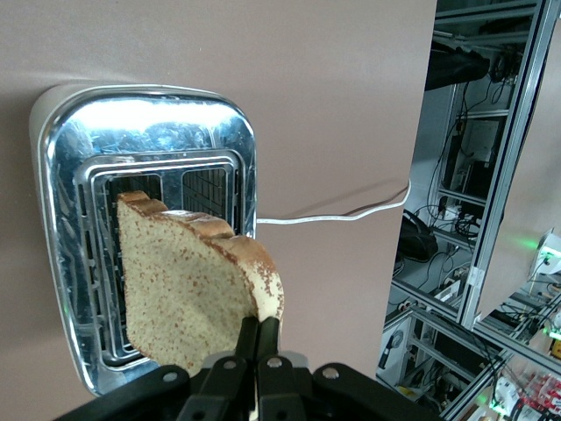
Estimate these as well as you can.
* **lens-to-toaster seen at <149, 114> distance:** 21.7 centimetres
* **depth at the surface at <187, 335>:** 18.6 centimetres
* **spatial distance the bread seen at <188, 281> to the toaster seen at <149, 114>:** 11.2 centimetres
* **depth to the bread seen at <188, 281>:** 17.9 centimetres
